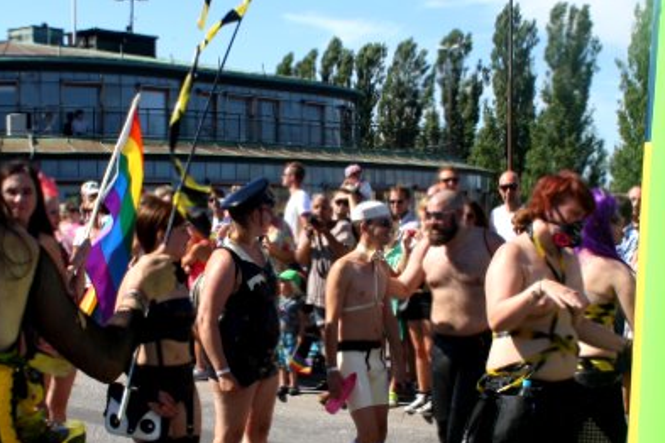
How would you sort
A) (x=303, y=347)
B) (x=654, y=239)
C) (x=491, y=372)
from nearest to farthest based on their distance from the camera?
(x=654, y=239) → (x=491, y=372) → (x=303, y=347)

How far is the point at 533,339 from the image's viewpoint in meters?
5.02

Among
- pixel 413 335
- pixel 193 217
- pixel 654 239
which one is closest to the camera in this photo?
pixel 654 239

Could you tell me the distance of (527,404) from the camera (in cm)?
490

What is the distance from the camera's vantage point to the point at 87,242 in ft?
21.0

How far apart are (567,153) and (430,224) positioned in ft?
134

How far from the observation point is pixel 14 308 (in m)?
2.65

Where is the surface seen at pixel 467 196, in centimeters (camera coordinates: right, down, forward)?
(84, -15, 749)

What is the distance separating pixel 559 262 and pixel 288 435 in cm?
464

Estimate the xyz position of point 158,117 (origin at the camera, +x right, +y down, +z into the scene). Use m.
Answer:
(-6.39, -3.80, 42.72)

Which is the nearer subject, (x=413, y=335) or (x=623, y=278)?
(x=623, y=278)

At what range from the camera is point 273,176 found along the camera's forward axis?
4334 centimetres

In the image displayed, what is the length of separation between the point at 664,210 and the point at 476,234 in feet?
15.3

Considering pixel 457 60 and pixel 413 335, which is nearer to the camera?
pixel 413 335

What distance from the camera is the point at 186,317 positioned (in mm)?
4315

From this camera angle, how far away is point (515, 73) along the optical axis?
5242cm

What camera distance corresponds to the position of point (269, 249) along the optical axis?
9.07m

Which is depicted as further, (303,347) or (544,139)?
(544,139)

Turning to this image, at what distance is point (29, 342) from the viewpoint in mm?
2854

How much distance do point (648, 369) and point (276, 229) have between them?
23.6ft

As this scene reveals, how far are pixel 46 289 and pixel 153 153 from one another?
129 feet

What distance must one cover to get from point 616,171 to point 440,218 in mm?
37573

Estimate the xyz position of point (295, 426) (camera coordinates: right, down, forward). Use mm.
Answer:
(-318, 1735, 9858)
